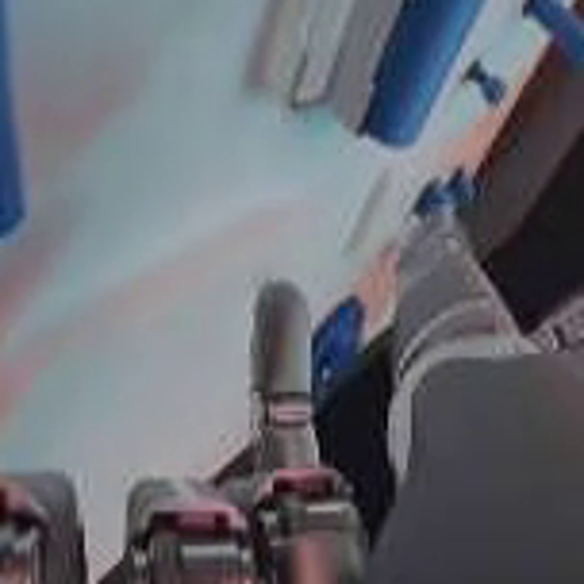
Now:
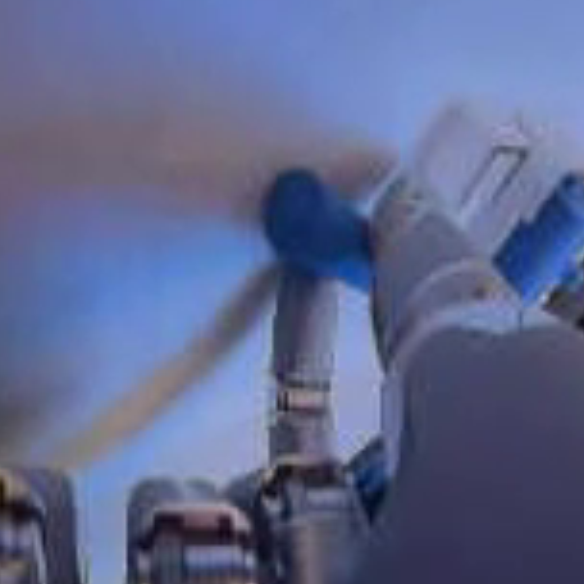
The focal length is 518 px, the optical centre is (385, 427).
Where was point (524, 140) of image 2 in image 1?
out of view
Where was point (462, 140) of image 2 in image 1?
out of view
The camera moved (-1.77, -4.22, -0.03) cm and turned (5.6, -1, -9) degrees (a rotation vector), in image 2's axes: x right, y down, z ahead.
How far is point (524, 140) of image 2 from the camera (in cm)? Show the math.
Match in image 1: out of view, so can't triangulate
Estimated depth: about 13.3 cm
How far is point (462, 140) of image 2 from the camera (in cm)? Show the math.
Match in image 1: out of view, so can't triangulate
Estimated depth: about 12.7 cm
